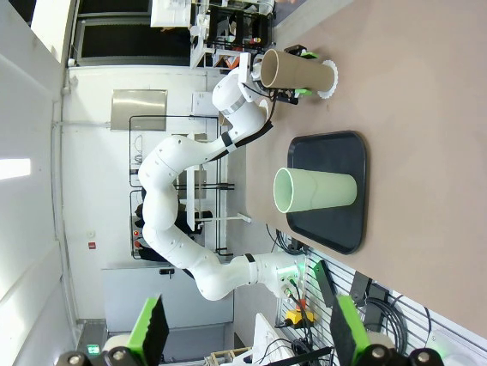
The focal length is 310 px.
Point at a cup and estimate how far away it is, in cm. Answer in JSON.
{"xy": [301, 189], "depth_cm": 55.0}
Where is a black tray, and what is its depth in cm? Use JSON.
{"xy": [337, 152], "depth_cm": 66.0}
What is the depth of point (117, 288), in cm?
404.0
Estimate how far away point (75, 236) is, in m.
4.219
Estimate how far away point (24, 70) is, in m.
2.585
